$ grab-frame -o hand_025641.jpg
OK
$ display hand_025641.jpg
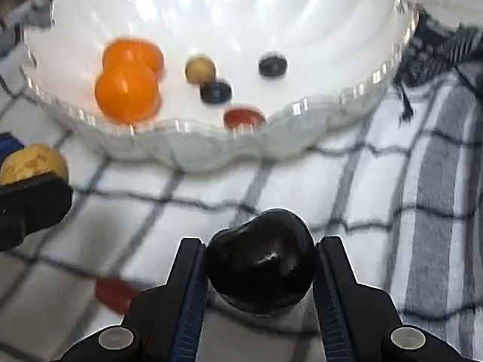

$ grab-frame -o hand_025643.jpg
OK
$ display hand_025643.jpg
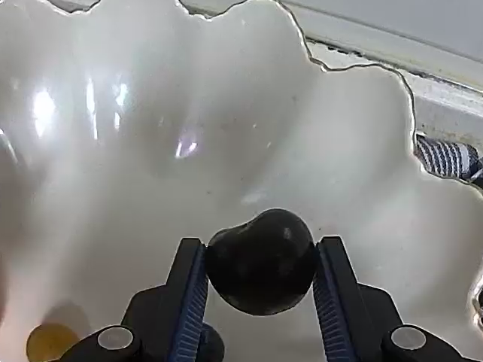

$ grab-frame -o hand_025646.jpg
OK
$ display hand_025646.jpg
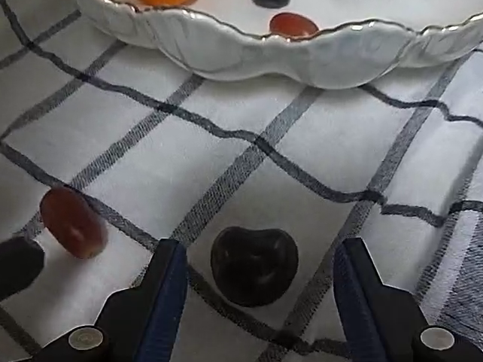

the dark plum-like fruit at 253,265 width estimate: 2.9 cm
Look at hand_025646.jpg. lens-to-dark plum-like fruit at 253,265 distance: 14.4 cm
